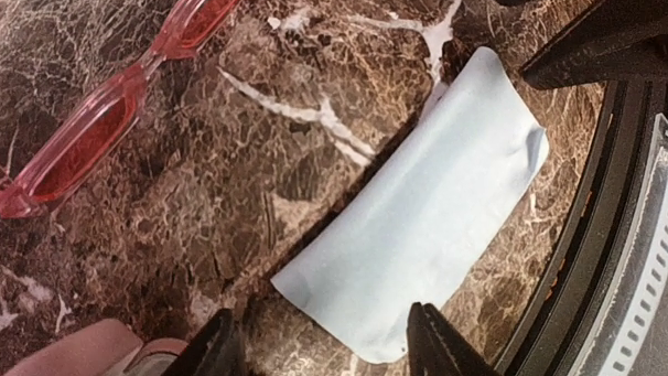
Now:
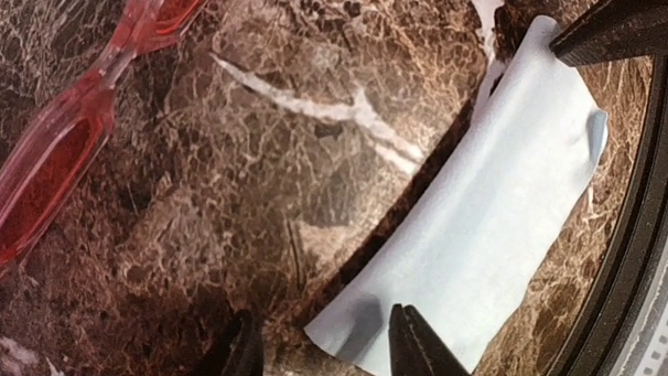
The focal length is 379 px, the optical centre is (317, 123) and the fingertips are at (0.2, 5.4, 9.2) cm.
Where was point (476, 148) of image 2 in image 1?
[416, 148]
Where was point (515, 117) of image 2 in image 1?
[454, 126]
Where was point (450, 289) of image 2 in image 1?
[393, 263]
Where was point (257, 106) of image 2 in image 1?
[248, 106]
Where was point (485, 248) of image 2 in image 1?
[426, 232]
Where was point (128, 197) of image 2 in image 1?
[146, 166]
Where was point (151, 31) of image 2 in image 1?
[177, 45]
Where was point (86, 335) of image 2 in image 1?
[97, 276]
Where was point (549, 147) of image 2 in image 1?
[488, 154]
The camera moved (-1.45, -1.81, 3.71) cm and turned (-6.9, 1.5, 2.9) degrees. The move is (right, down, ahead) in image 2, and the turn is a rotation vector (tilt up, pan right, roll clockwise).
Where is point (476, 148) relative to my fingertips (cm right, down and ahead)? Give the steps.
Same point in image 1: (416, 148)
Lens distortion: small
Corrected for the turn = (416, 148) rotated by (6.9, -1.5, -2.9) degrees = (405, 98)
Parallax in x = 405 - 476 = -71 px
Pixels from centre = 405 - 317 = 88 px
Depth = (focal length * move right - pixels from centre * move ahead) / parallax = (379 * (-1.45) - 88 * 3.71) / (-71) = (-549.55 - 326.48) / (-71) = -876.03 / (-71) = 12.3 cm
Right of the camera ~ 5.5 cm
Down from the camera ~ 0.8 cm
Offset = (right, down, depth) - fingertips = (5.5, 0.8, 12.3) - (0.2, 5.4, 9.2) = (5.3, -4.6, 3.1) cm
Between the fingers? no
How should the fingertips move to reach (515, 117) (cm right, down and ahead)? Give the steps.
Same point in image 1: (454, 126)
Lens distortion: too large to triangulate
Depth ~ 11.8 cm
Right of the camera ~ 6.8 cm
Down from the camera ~ -0.2 cm
Offset = (right, down, depth) - fingertips = (6.8, -0.2, 11.8) - (0.2, 5.4, 9.2) = (6.6, -5.6, 2.6) cm
Between the fingers? no
